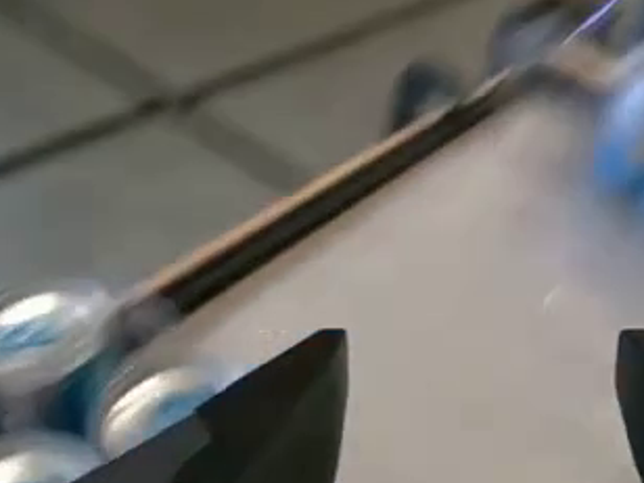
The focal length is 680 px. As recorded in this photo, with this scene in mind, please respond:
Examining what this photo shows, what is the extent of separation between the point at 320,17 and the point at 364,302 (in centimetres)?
248.6

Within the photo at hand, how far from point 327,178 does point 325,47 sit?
215.1 cm

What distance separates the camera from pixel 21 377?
0.337 metres

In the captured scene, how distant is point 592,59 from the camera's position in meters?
0.696

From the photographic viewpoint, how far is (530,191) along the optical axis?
1.931ft

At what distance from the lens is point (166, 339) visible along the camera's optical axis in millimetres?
444

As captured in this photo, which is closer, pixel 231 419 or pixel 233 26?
pixel 231 419

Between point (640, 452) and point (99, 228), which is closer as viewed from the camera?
point (640, 452)

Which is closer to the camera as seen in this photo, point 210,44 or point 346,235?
point 346,235

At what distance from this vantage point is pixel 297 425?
0.258 ft

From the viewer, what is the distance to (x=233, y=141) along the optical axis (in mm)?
2098

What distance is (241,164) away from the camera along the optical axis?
2.023 m

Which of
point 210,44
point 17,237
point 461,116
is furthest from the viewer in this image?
point 210,44

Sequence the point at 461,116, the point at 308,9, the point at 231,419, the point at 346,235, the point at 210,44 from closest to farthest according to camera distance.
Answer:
the point at 231,419
the point at 346,235
the point at 461,116
the point at 210,44
the point at 308,9

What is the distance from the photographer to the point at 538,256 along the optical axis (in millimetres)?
525

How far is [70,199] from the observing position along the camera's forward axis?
1854 mm

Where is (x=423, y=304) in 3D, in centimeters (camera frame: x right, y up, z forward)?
(7.3, -4.5, 47.8)

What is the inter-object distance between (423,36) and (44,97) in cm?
139.1

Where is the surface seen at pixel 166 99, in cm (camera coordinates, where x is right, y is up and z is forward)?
(-48.1, 45.0, 225.0)

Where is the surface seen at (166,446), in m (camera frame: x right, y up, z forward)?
(-0.015, -0.020, 0.070)

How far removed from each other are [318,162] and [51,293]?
1.715 m

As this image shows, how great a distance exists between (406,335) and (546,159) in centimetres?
27.0

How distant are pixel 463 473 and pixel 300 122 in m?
1.892
